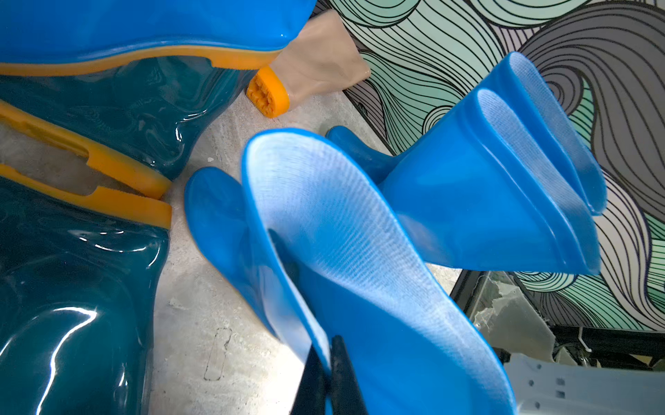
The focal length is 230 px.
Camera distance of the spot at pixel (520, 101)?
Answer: 8.3 in.
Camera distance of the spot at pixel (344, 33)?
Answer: 19.7 in.
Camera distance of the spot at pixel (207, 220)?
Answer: 12.1 in.
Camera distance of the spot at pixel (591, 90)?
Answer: 13.1 in.
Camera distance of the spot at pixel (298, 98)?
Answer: 16.1 in.
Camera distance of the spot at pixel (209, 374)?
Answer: 11.3 in.
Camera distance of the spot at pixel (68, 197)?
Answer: 9.0 in.
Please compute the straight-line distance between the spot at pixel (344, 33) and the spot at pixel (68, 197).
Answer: 20.8 in.
